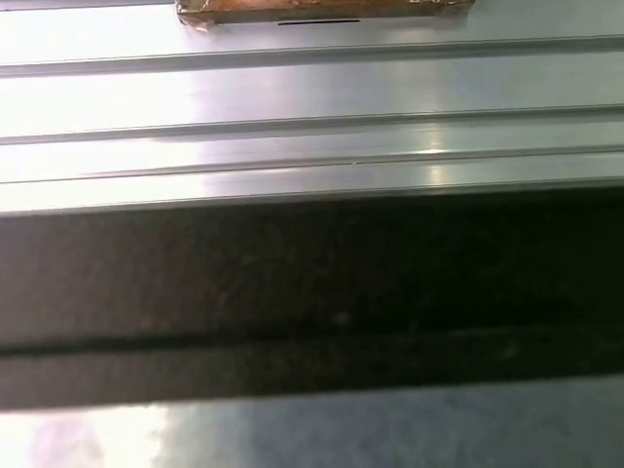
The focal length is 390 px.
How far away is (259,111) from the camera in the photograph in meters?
0.205

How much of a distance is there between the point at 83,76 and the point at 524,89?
23.8cm

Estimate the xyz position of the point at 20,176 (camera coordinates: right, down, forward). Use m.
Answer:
(-0.152, -0.032, 0.201)

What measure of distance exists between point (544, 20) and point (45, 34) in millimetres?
272

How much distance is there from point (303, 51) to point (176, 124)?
0.078 metres

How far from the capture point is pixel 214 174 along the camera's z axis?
0.204 m

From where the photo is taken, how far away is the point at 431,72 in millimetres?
209

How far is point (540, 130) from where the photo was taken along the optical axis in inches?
8.22

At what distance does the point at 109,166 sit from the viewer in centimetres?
20.3

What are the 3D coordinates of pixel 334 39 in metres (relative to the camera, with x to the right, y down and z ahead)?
(0.013, -0.107, 0.208)

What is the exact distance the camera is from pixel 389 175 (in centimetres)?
20.6

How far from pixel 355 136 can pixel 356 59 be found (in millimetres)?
42

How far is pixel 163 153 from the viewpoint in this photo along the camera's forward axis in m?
0.204

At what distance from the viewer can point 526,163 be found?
208mm

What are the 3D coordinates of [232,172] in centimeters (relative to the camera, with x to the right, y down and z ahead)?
(-4.1, -3.5, 20.4)

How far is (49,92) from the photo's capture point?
20.4 cm

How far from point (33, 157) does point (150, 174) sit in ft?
0.206

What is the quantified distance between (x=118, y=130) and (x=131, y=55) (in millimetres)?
41
